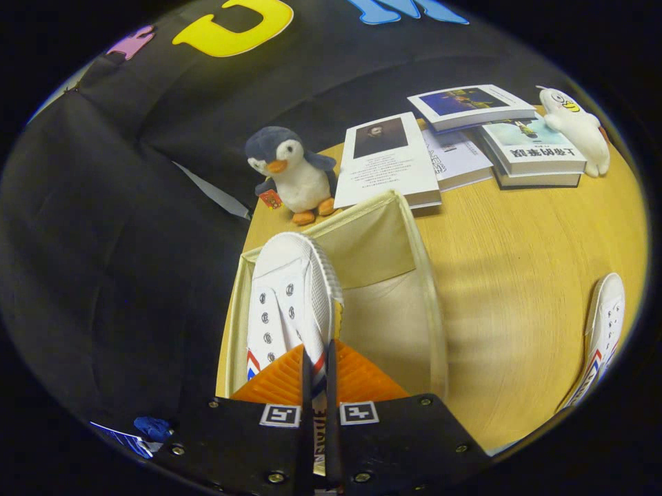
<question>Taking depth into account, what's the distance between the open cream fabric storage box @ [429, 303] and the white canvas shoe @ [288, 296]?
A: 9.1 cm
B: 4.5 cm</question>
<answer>A</answer>
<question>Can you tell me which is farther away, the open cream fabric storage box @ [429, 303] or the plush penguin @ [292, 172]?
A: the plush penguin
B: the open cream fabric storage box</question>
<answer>A</answer>
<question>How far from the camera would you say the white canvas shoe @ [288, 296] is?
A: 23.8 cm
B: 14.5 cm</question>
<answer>B</answer>
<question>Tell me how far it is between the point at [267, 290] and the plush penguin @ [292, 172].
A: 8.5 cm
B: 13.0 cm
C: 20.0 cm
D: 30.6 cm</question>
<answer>D</answer>
